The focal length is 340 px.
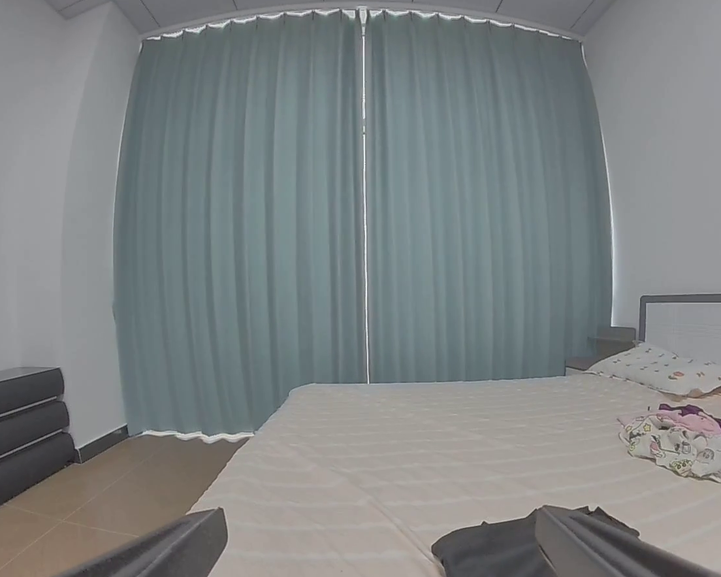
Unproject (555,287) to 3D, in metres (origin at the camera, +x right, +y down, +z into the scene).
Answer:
(1.251, -0.041, 2.008)

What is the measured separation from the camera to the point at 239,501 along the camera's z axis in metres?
0.54

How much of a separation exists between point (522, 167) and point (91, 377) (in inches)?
116.71

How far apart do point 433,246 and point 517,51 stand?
5.359ft

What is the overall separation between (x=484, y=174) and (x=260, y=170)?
137.4 cm

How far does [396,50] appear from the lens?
2093mm

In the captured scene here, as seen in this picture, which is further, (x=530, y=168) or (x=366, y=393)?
(x=530, y=168)

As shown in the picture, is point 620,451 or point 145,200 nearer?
point 620,451

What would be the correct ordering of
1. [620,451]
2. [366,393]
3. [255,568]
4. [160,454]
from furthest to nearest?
[160,454], [366,393], [620,451], [255,568]

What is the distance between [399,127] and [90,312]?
7.139 ft

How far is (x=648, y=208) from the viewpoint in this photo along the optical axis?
5.416ft

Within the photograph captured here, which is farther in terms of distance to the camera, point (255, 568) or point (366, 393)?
point (366, 393)

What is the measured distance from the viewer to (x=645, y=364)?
133.7 centimetres

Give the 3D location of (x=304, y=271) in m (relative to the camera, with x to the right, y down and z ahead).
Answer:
(-0.327, -0.102, 1.999)

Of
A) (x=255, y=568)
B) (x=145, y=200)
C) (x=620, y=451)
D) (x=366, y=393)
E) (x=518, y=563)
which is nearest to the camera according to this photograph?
(x=518, y=563)

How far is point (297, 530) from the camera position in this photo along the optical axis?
45.7 cm

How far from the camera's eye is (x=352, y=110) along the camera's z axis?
2.05 metres

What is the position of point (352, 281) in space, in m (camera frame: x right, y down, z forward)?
(-0.045, -0.039, 1.994)

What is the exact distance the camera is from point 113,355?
1.90 m

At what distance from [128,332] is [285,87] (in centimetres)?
185.7

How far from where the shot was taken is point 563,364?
2.00 meters

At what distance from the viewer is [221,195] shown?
6.646 ft

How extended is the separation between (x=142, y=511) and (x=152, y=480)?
0.972 feet
